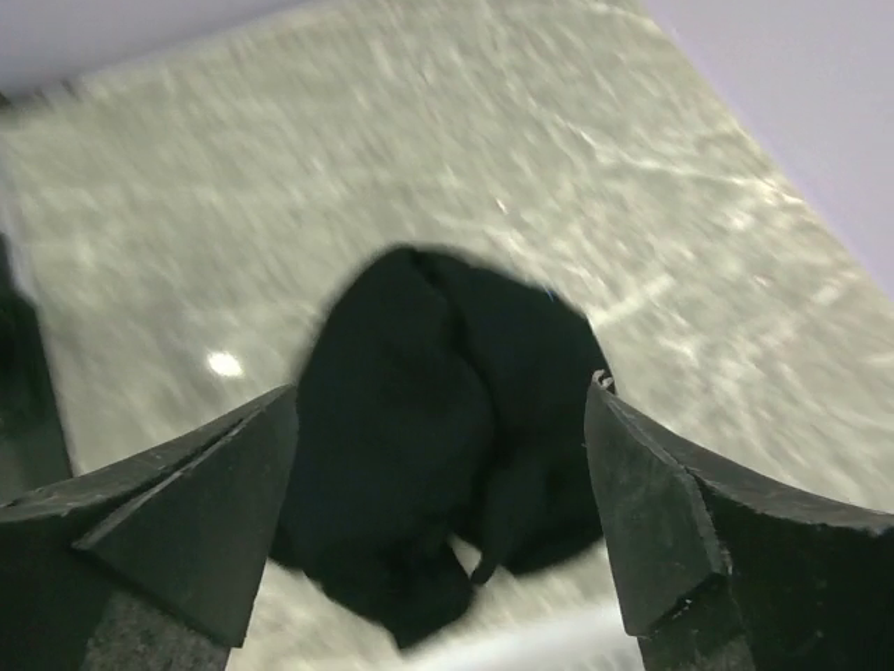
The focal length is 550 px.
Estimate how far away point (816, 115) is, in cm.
49.7
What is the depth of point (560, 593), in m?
0.413
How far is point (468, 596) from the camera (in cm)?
40.2
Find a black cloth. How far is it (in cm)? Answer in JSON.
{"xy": [444, 378], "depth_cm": 36.4}
